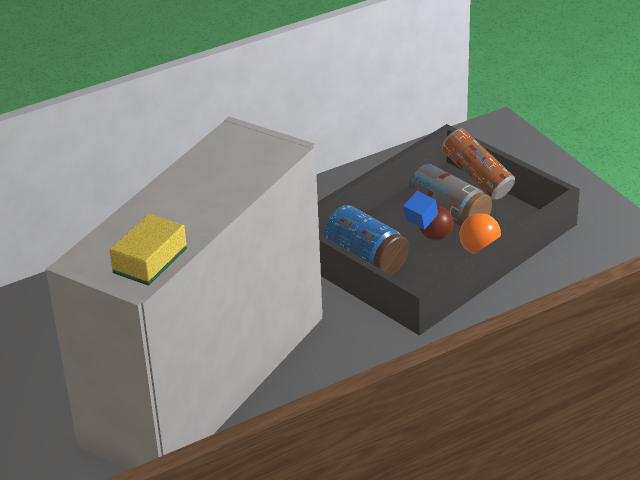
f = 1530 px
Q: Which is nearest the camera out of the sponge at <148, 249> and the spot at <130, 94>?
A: The sponge at <148, 249>.
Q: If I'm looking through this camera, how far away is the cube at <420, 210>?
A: 8.3 feet.
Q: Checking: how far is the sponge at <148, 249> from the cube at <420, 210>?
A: 2.2 feet.
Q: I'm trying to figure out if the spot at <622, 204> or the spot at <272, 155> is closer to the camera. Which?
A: The spot at <272, 155>.
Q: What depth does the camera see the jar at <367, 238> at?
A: 8.2 feet.
